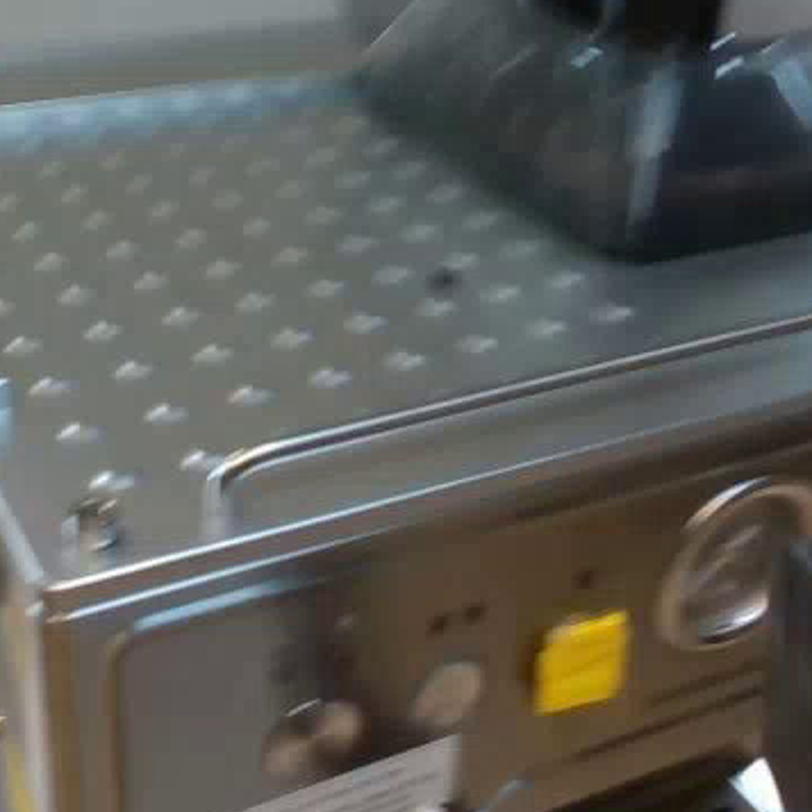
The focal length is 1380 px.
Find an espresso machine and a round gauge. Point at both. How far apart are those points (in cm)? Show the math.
Espresso machine: at (217, 340), depth ≈ 29.3 cm
Round gauge: at (728, 567), depth ≈ 29.5 cm
Offset across the image ≈ 11.9 cm
Depth offset = 29.5 - 29.3 = 0.2 cm
Total distance = sqrt(offset across the image^2 + depth offset^2) = sqrt(11.9^2 + 0.2^2) = 11.9 cm
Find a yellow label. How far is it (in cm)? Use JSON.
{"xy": [581, 663], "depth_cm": 28.1}
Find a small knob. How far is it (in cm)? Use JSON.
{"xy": [319, 735], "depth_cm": 26.0}
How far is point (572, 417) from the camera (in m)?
0.27
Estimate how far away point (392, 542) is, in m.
0.25
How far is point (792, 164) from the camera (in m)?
0.34
